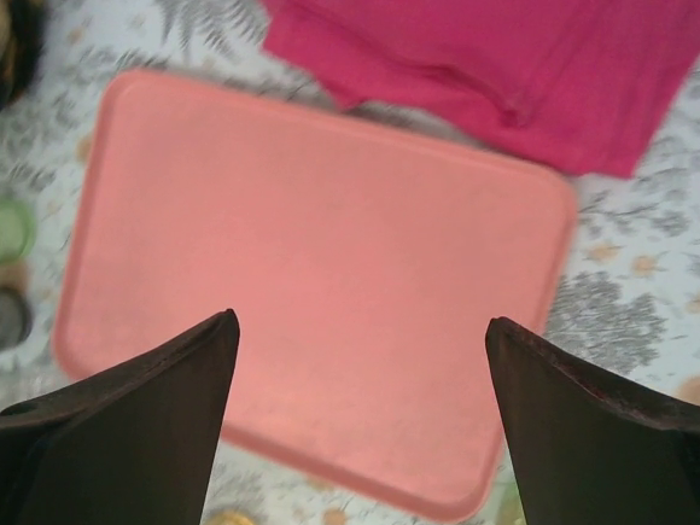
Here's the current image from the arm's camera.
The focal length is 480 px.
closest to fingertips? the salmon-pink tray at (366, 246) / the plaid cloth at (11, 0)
the salmon-pink tray
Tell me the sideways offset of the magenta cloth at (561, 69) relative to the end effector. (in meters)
right 0.129m
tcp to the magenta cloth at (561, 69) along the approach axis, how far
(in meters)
0.217m
